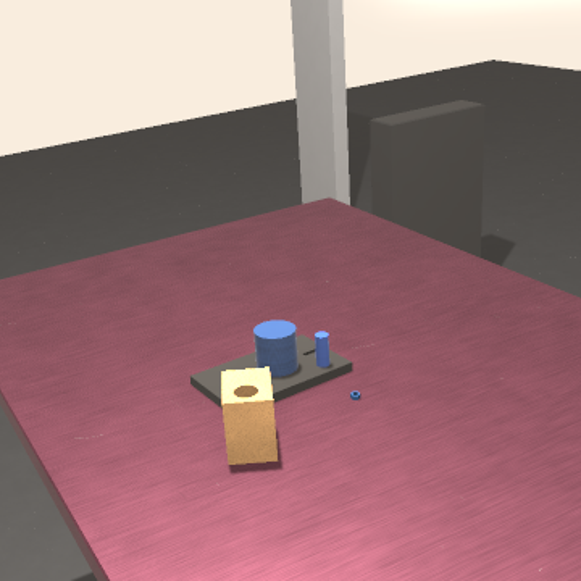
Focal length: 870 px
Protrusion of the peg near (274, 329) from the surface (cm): 5
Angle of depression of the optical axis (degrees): 23
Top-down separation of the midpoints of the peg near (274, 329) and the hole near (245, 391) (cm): 15
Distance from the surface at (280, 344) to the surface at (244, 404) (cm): 15
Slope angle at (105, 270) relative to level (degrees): 0
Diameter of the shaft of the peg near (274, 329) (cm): 5
